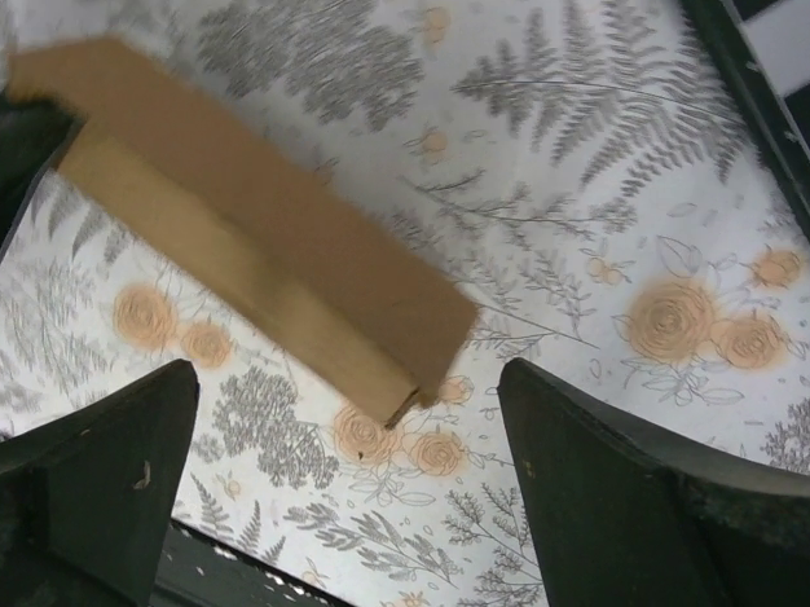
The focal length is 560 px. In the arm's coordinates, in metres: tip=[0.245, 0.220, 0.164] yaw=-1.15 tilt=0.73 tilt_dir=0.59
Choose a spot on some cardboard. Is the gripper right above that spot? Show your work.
Cardboard: pixel (324, 282)
Where the gripper would land: (364, 343)
Gap right in the image ≈ -0.014 m
Gap up in the image ≈ 0.020 m
Image right, in the arm's axes = (cos(yaw), sin(yaw)) = (cos(-1.15), sin(-1.15)) = (0.408, -0.913)
Image up, in the arm's axes = (-sin(yaw), cos(yaw)) = (0.913, 0.408)
Move = gap right × image right + gap up × image up = -0.014 × (0.408, -0.913) + 0.020 × (0.913, 0.408) = (0.013, 0.021) m
New position = tip + move = (0.245, 0.220) + (0.013, 0.021) = (0.258, 0.241) m
Distance to move = √(0.013² + 0.021²) = 0.025 m
Lined up (within 0.02 m)? 0.025 ≥ 0.02, so no
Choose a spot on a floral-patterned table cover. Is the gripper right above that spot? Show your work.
Floral-patterned table cover: pixel (511, 111)
Where the gripper would land: (364, 343)
Gap right in the image ≈ 0.059 m
Gap up in the image ≈ 0.092 m
Image right, in the arm's axes = (cos(yaw), sin(yaw)) = (cos(-1.15), sin(-1.15)) = (0.408, -0.913)
Image up, in the arm's axes = (-sin(yaw), cos(yaw)) = (0.913, 0.408)
Move = gap right × image right + gap up × image up = 0.059 × (0.408, -0.913) + 0.092 × (0.913, 0.408) = (0.108, -0.016) m
New position = tip + move = (0.245, 0.220) + (0.108, -0.016) = (0.353, 0.204) m
Distance to move = √(0.108² + (-0.016)²) = 0.109 m
Lined up (within 0.02 m)? 0.109 ≥ 0.02, so no
